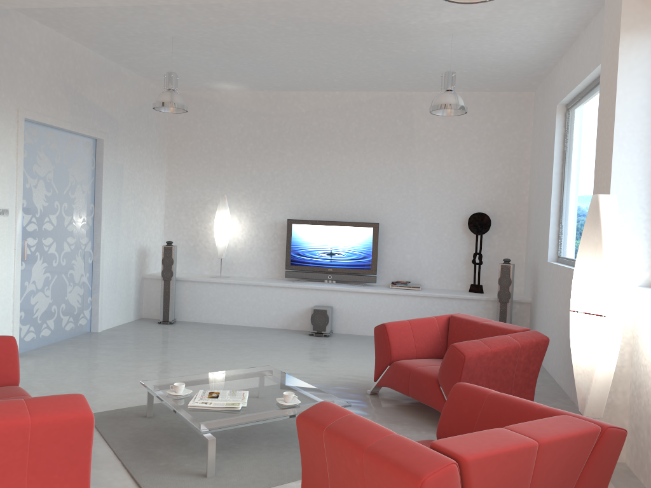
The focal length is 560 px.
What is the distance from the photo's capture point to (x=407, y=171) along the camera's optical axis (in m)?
8.26

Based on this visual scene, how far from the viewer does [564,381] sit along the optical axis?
552cm

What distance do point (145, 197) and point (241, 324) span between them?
2358 mm

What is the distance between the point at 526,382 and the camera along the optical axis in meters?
4.45

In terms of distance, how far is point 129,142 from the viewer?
7.80m

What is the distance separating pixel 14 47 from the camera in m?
5.59

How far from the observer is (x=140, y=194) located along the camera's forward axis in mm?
8165

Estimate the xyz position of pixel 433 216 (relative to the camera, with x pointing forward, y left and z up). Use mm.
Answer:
(8215, -1579, 403)

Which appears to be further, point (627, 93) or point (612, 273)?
point (627, 93)

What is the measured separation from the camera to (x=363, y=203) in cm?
839

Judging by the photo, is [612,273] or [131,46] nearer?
[612,273]

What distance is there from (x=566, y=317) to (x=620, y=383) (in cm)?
179

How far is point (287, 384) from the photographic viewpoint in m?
4.30

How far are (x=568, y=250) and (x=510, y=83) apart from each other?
261 cm

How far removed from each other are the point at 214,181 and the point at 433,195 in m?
3.37

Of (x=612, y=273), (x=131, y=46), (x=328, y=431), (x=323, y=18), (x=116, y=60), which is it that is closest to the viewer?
(x=328, y=431)

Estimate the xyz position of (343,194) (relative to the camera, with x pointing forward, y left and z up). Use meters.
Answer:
(8.43, -0.27, 0.74)

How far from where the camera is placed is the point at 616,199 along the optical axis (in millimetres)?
3777

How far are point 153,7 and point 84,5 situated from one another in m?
0.70

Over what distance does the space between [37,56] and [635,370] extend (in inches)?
244

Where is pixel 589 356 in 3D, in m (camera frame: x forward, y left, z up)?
(3.42, -1.60, -0.68)

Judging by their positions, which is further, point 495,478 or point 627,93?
point 627,93

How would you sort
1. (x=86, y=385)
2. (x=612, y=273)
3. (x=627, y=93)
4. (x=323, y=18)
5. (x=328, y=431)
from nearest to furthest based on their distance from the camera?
1. (x=328, y=431)
2. (x=612, y=273)
3. (x=627, y=93)
4. (x=86, y=385)
5. (x=323, y=18)
